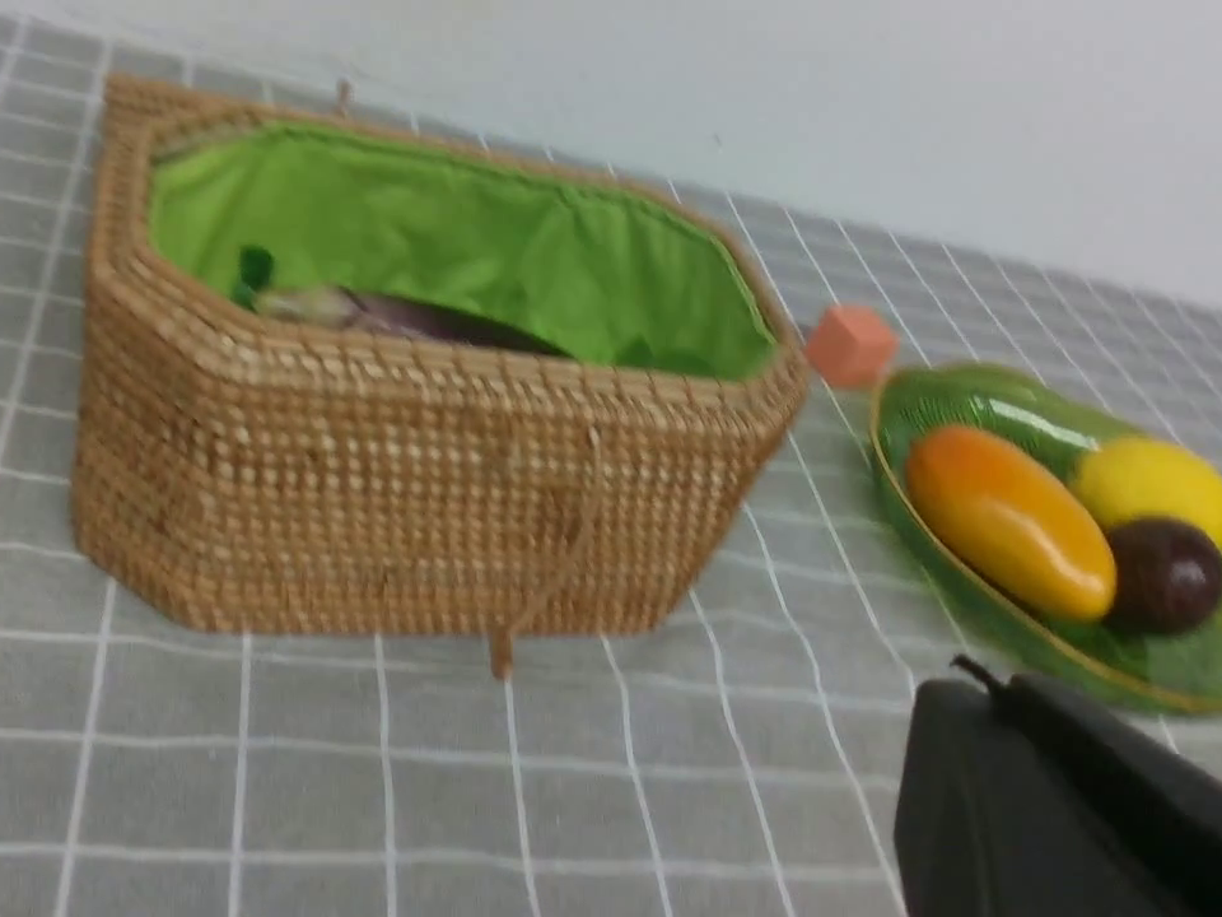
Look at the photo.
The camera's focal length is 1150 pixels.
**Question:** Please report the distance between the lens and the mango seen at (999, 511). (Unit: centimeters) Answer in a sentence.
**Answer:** Measured from the camera, the mango seen at (999, 511) is 56.0 cm away.

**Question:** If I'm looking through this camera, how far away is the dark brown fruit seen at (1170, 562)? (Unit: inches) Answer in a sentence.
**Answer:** The estimated depth of the dark brown fruit seen at (1170, 562) from the camera is 22.2 in.

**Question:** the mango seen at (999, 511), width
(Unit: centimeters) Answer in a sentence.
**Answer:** The true width of the mango seen at (999, 511) is 6.2 cm.

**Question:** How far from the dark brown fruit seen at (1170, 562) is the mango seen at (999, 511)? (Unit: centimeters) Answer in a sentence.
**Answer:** Measured in 3D, the distance from the mango seen at (999, 511) to the dark brown fruit seen at (1170, 562) is 8.7 cm.

